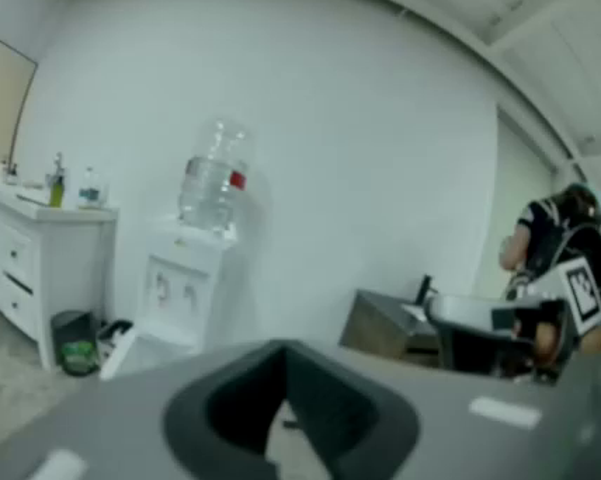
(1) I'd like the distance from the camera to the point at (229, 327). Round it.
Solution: 105 cm
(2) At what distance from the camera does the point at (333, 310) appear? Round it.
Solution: 110 cm
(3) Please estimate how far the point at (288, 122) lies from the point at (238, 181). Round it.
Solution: 47 cm
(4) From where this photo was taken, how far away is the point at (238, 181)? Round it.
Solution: 78 cm
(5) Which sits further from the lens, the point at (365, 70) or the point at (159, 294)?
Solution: The point at (365, 70)
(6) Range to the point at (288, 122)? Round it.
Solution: 100 cm
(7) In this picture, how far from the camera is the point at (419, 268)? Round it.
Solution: 113 cm
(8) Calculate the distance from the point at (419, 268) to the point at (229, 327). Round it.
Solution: 110 cm
